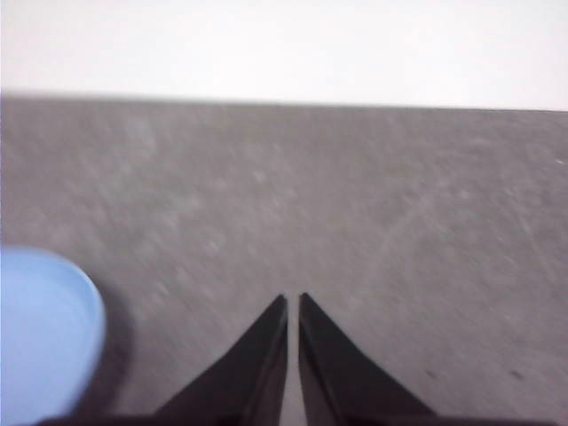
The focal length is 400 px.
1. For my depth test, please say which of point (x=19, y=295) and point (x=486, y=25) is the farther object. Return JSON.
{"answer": "point (x=486, y=25)"}
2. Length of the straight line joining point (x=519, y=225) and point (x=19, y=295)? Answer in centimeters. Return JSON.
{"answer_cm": 42.9}
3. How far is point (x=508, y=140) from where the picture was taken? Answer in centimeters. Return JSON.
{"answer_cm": 56.2}
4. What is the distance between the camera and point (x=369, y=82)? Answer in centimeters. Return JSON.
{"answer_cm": 65.7}
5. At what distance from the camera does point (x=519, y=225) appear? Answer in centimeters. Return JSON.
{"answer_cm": 38.3}
